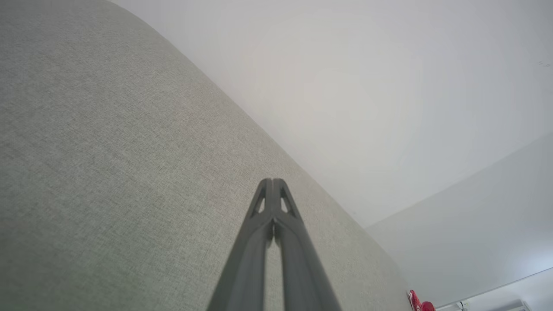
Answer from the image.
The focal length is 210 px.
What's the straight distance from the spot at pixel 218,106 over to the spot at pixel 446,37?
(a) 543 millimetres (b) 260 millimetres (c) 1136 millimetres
(a) 543 millimetres
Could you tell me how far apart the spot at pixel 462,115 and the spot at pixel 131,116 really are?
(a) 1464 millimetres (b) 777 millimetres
(b) 777 millimetres
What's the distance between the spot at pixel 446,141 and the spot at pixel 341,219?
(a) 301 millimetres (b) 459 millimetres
(b) 459 millimetres
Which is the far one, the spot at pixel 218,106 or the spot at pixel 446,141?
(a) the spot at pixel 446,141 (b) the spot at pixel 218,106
(a) the spot at pixel 446,141
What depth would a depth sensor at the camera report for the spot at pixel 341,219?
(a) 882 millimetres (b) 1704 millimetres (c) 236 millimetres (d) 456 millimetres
(d) 456 millimetres
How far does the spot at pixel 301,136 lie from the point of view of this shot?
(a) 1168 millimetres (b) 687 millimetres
(b) 687 millimetres
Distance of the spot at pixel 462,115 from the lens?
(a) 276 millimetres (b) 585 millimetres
(b) 585 millimetres
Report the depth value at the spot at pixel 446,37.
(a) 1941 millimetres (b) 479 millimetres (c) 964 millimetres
(b) 479 millimetres
